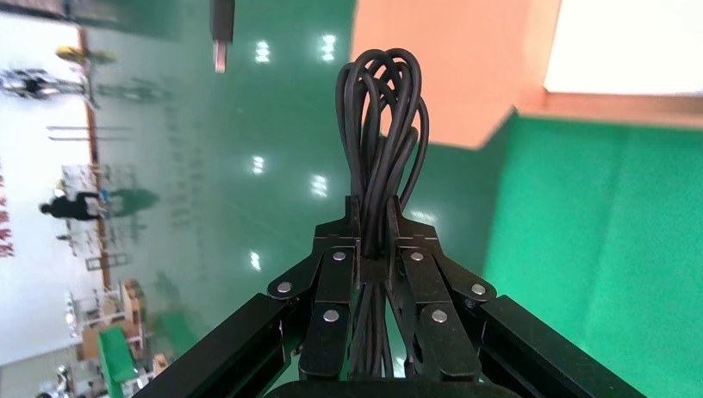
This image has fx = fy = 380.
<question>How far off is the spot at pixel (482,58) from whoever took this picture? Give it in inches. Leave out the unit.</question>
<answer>15.9</answer>
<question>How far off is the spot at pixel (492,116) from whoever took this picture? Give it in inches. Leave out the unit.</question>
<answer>15.9</answer>
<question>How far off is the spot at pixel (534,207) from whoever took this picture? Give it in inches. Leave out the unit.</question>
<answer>15.3</answer>
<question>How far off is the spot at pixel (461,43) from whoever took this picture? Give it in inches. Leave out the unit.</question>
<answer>16.4</answer>
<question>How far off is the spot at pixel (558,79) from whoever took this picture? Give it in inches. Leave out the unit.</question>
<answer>14.0</answer>
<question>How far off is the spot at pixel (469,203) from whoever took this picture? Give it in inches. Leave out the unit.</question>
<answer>17.4</answer>
